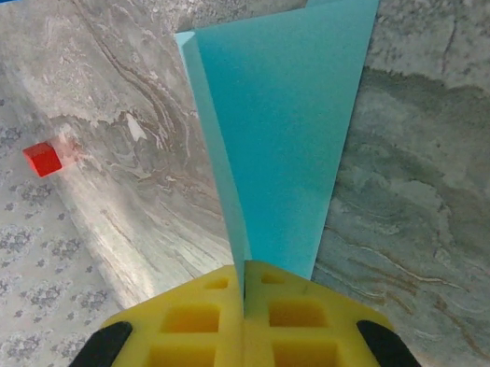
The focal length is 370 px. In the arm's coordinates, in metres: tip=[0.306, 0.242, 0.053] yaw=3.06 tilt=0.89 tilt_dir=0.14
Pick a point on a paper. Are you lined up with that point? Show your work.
Paper: pixel (274, 77)
Where the gripper would land if lowered straight down: (335, 211)
Offset right in the picture ≈ -0.020 m
Offset up in the picture ≈ 0.039 m
Picture right, in the arm's axes = (cos(yaw), sin(yaw)) = (cos(3.06), sin(3.06)) = (-0.997, 0.082)
Picture up, in the arm's axes = (-sin(yaw), cos(yaw)) = (-0.082, -0.997)
Move = offset right * picture right + offset up * picture up = -0.020 * (-0.997, 0.082) + 0.039 * (-0.082, -0.997) = (0.017, -0.041) m
New position = tip + move = (0.306, 0.242) + (0.017, -0.041) = (0.323, 0.201) m
Distance to move = sqrt(0.017^2 + (-0.041)^2) = 0.044 m
Lined up (within 0.02 m)? 0.044 >= 0.02, so no
